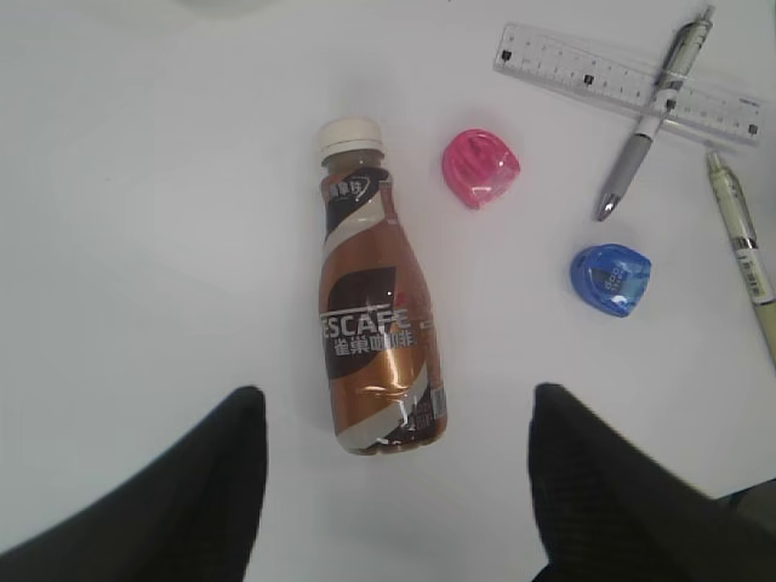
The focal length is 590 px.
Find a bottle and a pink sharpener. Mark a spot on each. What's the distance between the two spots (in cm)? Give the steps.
Bottle: at (389, 405), depth ≈ 27.6 cm
Pink sharpener: at (480, 169), depth ≈ 33.2 cm
Difference in the image plane ≈ 12.9 cm
Depth difference = 33.2 − 27.6 = 5.6 cm
Total distance = √(difference in the image plane² + depth difference²) = √(12.9² + 5.6²) = 14.1 cm
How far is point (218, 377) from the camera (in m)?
0.323
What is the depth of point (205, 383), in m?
0.322
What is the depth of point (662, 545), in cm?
6.8
